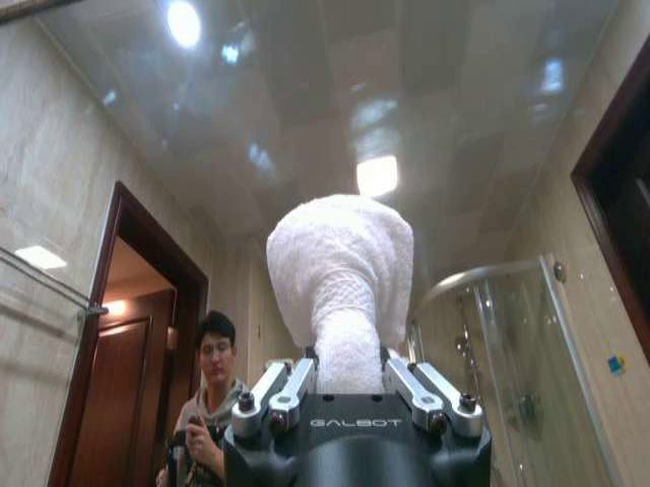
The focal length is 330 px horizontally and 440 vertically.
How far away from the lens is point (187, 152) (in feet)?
5.538

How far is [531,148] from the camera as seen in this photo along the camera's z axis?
188.8cm

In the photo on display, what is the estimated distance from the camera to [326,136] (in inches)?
66.92

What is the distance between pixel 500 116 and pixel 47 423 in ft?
6.982

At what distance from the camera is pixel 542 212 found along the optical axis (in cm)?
205.3

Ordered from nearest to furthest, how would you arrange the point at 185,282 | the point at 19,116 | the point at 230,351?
the point at 19,116
the point at 230,351
the point at 185,282

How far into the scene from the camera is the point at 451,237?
7.917ft

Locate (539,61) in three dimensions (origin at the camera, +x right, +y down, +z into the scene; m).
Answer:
(0.978, -0.651, 1.523)

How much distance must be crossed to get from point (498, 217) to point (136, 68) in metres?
2.240

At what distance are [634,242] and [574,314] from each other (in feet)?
1.751

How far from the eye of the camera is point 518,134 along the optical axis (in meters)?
1.811

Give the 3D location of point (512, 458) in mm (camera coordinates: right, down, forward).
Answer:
(1266, 1082, 2262)

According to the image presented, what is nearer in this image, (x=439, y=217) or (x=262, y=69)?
(x=262, y=69)

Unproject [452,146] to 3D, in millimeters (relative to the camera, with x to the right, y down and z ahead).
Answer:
(686, -425, 1827)

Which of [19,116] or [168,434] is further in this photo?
[168,434]

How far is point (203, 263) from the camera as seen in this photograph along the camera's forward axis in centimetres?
206.3

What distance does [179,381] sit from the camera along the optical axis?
1835 millimetres

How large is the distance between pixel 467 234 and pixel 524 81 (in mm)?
987

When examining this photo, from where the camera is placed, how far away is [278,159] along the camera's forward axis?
177.6 centimetres

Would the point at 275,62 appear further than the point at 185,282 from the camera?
No

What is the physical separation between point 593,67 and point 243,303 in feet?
6.668

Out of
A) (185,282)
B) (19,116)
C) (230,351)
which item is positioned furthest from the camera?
(185,282)

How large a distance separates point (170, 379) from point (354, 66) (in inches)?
62.23
